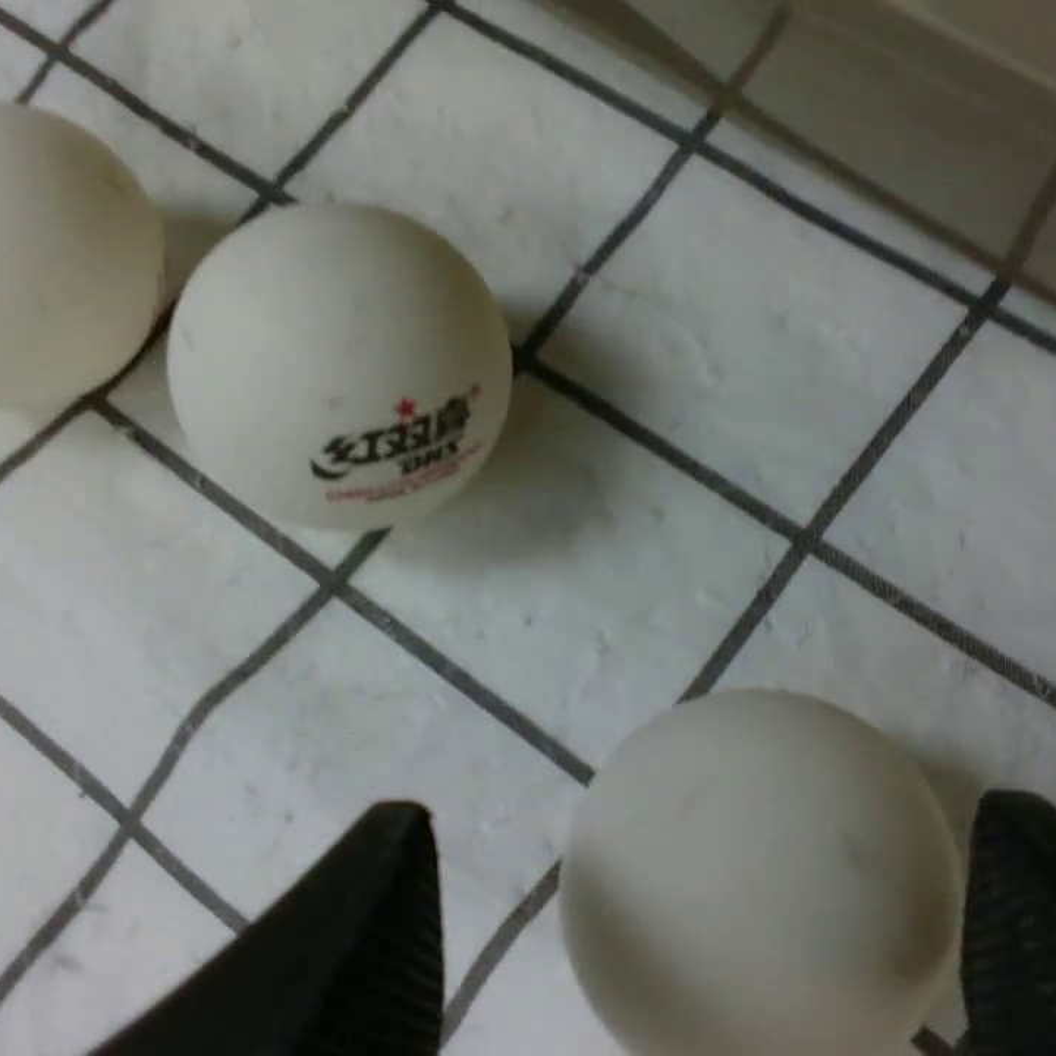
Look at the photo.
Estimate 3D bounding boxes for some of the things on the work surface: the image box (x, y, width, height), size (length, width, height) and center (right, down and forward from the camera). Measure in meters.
- white ping pong ball: [169, 205, 343, 326], [0.035, 0.034, 0.039], [-0.019, -0.016, 0.167] m

